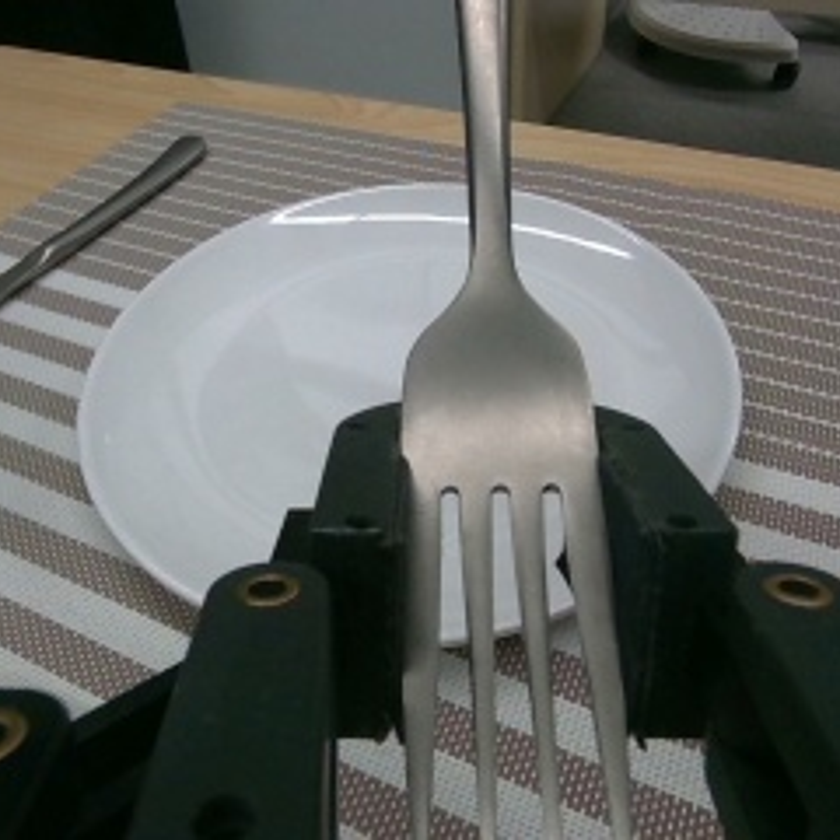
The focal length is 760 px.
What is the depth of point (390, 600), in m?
0.076
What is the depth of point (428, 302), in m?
0.276
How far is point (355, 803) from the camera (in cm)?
16.6
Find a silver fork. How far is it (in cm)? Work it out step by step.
Position in the image: (495, 390)
Edge pixels: (405, 426), (594, 415)
Size in pixels = √((594 - 405)² + (426 - 415)²) = 189 px
Physical size ≈ 2.4 cm
Depth = focal length × physical size / size in pixels = 760 × 2.4 / 189 = 9.7 cm
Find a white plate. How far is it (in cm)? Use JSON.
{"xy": [253, 348], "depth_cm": 26.5}
